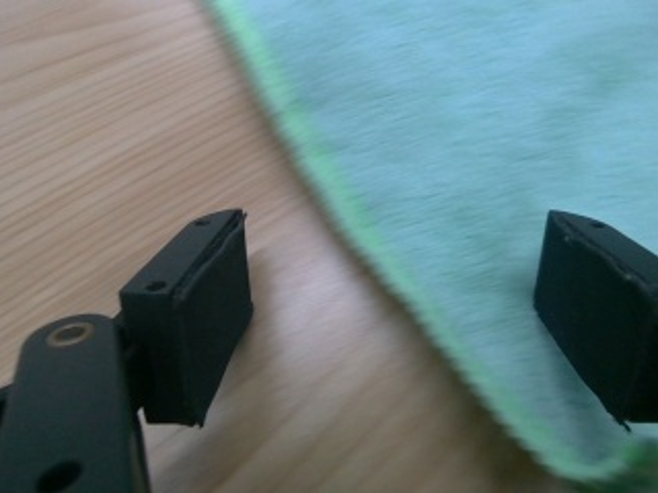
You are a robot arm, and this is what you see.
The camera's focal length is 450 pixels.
What's the z-distance of the spot at pixel (533, 307) from the camera? Reply in plain English.
That's 3.8 inches.

From the camera, how far is the cloth at (545, 134)? Reply in plain English.
The cloth at (545, 134) sits about 4.8 inches away.

If I'm looking through this camera, how far away is the spot at pixel (202, 342)? Reply in plain English.
Roughly 2.9 inches from the viewpoint.

How far away does the spot at pixel (264, 405) sit from the point where this was shot? Reply in plain English.
Approximately 3.9 inches.

What's the camera-distance offset of the spot at pixel (457, 288) beyond the spot at pixel (582, 255)? Reply in plain English.
1.2 inches farther.

